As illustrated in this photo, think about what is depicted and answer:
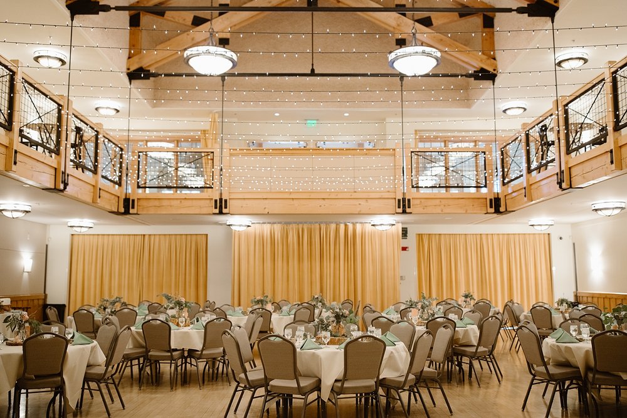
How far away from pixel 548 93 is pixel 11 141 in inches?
423

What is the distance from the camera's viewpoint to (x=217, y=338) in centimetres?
770

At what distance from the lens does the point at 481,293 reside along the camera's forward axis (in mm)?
14977

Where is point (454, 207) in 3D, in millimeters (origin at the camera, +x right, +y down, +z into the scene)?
(2914, -26, 11375)

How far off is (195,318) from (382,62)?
28.3ft

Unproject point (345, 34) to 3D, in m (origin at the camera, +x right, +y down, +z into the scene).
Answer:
(0.83, -4.46, 14.13)

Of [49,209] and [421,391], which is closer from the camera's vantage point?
[421,391]

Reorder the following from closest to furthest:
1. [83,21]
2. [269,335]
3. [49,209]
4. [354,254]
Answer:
1. [269,335]
2. [83,21]
3. [49,209]
4. [354,254]

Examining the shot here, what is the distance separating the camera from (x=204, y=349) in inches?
300

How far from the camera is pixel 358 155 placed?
1236cm

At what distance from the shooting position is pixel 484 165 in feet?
38.5

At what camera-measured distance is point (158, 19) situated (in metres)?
13.1

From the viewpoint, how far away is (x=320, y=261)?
14352mm

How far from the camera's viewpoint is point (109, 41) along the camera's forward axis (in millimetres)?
10781

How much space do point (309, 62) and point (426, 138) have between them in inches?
146

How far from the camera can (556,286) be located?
14.9m

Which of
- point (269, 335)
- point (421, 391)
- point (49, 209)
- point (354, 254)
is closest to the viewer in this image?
point (269, 335)

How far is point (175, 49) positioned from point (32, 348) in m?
8.57

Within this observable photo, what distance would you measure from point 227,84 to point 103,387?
28.9 feet

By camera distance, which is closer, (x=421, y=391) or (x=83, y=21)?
(x=421, y=391)

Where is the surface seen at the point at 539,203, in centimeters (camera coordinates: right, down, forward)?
(419, -9, 1022)

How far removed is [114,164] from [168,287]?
4805 millimetres

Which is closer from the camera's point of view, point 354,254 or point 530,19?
point 530,19
